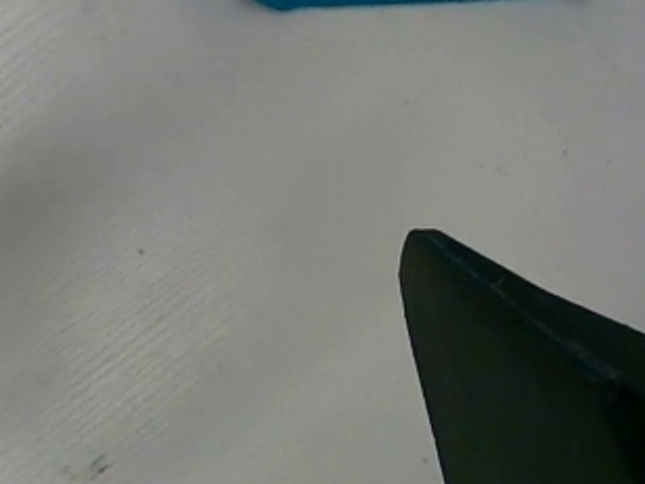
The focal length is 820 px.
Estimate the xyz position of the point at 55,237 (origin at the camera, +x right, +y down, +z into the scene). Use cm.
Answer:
(-10.2, -0.1, 30.3)

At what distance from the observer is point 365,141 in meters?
0.352

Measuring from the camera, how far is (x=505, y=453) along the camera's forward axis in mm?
110

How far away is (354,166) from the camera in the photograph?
35.1 cm

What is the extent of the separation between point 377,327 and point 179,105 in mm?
128

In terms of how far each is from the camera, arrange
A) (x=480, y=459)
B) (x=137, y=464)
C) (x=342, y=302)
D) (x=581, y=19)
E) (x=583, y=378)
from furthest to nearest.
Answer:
1. (x=581, y=19)
2. (x=342, y=302)
3. (x=137, y=464)
4. (x=480, y=459)
5. (x=583, y=378)

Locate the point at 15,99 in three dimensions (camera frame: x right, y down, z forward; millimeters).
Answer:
(-115, -53, 292)

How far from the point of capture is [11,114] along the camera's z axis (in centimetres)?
29.1

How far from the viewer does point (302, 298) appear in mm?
348

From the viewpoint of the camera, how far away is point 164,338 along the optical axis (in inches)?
12.80

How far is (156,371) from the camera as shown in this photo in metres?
0.325

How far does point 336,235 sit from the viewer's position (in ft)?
1.150

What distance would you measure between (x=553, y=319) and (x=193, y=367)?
24.4 centimetres

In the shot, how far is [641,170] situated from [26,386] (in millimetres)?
296

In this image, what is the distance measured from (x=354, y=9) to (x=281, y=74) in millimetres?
43

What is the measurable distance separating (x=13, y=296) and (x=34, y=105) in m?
0.073

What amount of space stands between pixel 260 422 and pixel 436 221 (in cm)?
11.4

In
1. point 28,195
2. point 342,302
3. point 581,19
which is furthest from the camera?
point 581,19

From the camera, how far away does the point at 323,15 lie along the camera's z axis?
1.109ft

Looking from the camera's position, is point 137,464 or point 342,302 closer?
point 137,464

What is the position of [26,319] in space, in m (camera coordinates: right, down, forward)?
(-0.112, 0.030, 0.302)

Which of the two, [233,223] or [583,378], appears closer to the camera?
[583,378]

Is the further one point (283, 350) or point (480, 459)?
point (283, 350)
